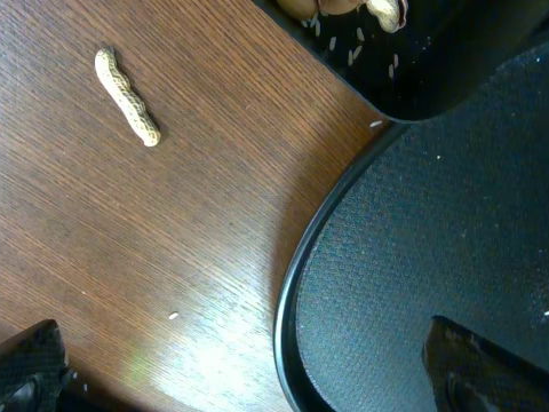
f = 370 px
How far is point [25, 77] from the large round black tray at [475, 229]?
9.9 inches.
Which has the larger depth value, point [134, 68] or point [152, 361]?
Point [152, 361].
Based on this photo, what's the distance between point [152, 361] and point [391, 57]?
9.3 inches.
What is the distance between the camera and the large round black tray at [475, 229]?
8.8 inches.
Is the camera closer to point [25, 77] than to point [523, 263]?
Yes.
